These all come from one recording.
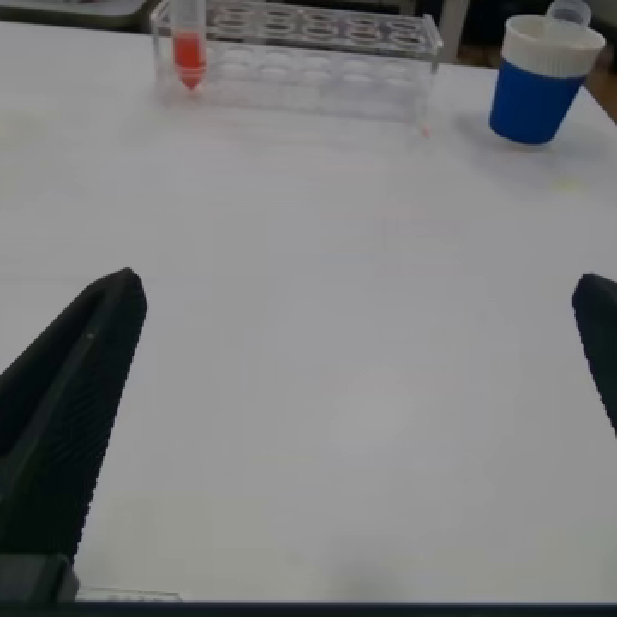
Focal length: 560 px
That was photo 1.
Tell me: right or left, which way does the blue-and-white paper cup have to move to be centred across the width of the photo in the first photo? left
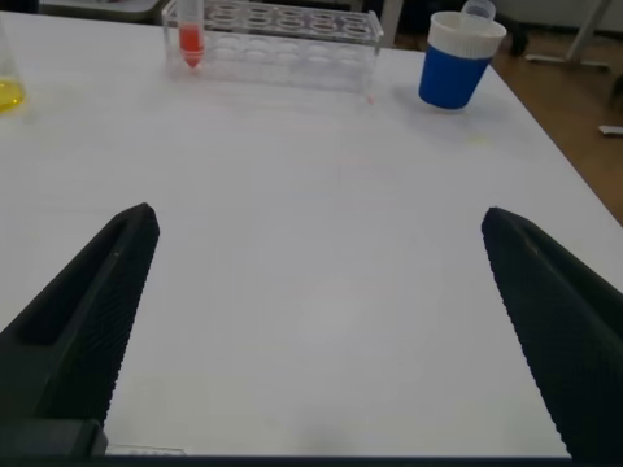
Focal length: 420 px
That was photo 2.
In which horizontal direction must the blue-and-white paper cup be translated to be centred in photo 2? left
